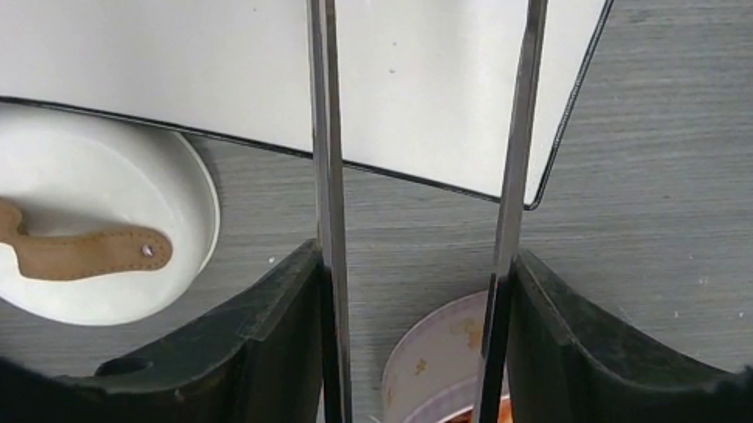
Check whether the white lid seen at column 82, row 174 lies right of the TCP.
nope
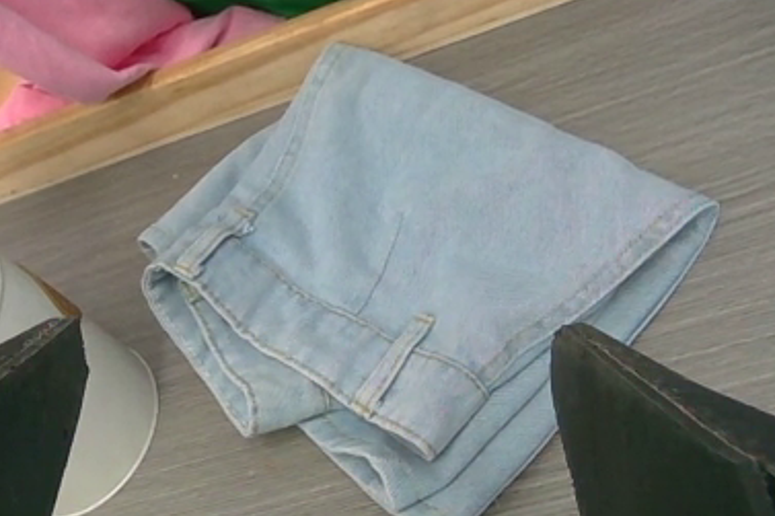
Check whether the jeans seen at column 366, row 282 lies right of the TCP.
yep
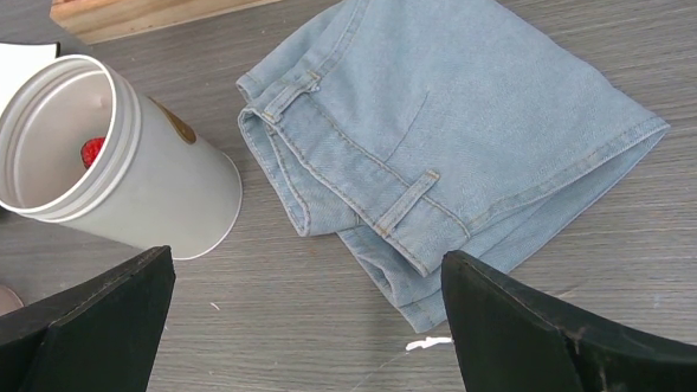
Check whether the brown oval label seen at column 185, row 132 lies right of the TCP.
nope
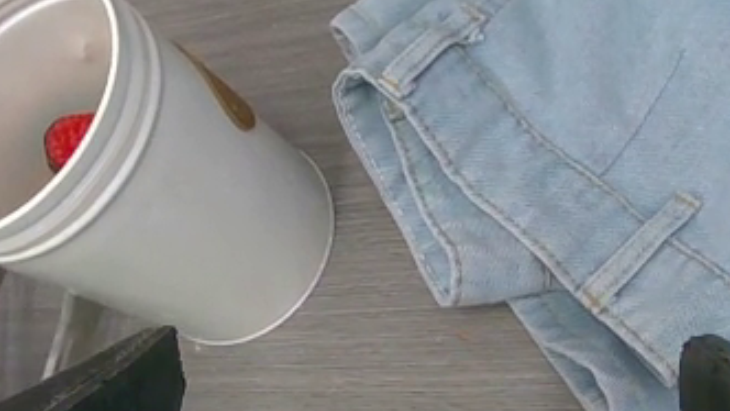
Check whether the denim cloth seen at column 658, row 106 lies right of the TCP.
yep
